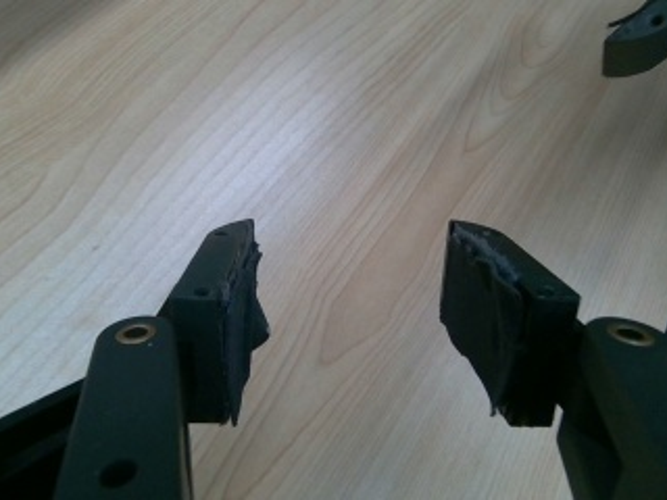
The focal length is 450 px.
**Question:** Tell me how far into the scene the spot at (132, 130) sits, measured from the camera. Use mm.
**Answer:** Estimated at 184 mm.

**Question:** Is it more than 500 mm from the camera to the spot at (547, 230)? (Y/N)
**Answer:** N

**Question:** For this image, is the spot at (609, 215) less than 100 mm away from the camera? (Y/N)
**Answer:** N

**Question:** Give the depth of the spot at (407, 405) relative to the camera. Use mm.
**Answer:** The depth is 179 mm.

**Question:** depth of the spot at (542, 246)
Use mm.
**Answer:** I'd say 222 mm.

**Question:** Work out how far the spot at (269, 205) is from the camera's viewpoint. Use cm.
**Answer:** It's 19.0 cm away.

